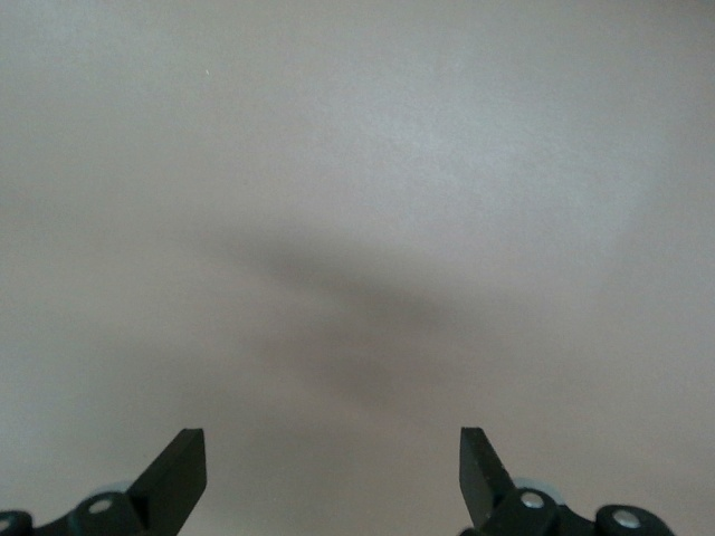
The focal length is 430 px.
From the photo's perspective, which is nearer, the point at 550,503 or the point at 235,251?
the point at 550,503

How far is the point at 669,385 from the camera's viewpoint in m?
0.368

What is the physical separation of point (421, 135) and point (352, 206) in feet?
0.269

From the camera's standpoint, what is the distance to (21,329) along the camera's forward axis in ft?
1.408

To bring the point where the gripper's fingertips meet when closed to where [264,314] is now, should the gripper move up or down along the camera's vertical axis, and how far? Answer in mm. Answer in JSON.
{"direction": "up", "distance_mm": 24}

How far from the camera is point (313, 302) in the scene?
1.286 ft

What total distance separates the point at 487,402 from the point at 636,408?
0.127 m

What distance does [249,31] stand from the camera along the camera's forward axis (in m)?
0.358

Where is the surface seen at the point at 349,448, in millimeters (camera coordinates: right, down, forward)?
(-11, 167, 411)

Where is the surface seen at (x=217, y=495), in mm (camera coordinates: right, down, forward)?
(-146, 226, 436)

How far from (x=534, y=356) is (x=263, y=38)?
356mm

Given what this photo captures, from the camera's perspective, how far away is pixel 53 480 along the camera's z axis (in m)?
0.456

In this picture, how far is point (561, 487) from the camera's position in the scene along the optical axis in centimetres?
39.4

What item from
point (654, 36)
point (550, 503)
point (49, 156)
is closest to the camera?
point (550, 503)

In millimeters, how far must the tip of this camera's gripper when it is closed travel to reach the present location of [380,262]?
228

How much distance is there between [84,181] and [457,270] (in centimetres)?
34.9

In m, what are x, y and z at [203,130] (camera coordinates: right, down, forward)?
(-0.137, -0.125, 0.376)

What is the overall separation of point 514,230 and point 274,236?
207 mm

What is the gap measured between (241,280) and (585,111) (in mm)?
323

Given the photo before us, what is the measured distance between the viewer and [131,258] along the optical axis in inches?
15.90

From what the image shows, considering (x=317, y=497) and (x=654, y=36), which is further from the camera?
(x=317, y=497)

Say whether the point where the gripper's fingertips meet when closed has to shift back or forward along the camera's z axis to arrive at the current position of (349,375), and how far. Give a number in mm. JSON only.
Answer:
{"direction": "forward", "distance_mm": 235}

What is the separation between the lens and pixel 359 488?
0.417 meters

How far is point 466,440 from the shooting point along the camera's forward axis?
14.0cm

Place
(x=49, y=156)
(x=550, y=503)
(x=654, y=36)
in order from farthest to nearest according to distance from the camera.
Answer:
(x=49, y=156) > (x=654, y=36) > (x=550, y=503)

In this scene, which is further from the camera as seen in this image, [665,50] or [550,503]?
[665,50]

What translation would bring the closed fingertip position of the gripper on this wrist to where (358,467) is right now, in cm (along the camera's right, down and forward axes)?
(0.7, 12.4, 24.9)
